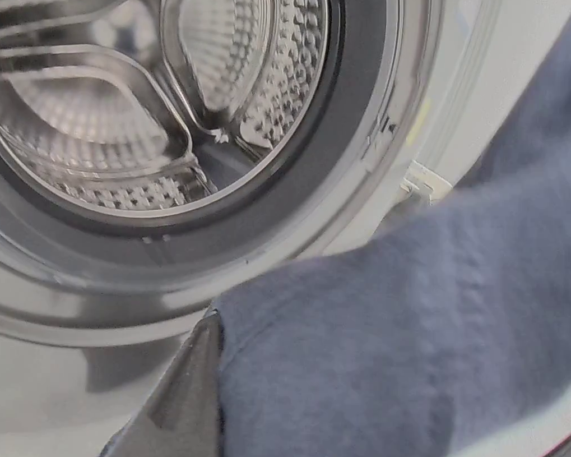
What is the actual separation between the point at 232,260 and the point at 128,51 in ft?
1.021

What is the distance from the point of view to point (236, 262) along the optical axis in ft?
0.829

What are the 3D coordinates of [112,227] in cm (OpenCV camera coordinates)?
(-14.3, 0.4, 21.8)

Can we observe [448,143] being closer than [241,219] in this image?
No

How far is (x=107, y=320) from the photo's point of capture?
205 mm

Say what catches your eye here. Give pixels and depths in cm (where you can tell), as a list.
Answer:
- blue garment (446, 344)
- drum (131, 74): 32.9 cm

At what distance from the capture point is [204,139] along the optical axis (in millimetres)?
484

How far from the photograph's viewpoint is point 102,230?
20.8 cm

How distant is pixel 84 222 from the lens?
0.194m

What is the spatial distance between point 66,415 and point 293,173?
391mm

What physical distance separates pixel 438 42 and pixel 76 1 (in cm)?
41.2

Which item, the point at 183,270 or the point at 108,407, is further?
the point at 108,407

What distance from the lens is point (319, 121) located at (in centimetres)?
27.5

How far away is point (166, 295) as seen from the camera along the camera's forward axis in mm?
228

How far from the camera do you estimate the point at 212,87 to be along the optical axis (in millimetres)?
437

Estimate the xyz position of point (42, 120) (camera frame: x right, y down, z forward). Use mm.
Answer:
(-325, -135, 284)

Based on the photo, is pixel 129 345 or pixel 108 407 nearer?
pixel 129 345
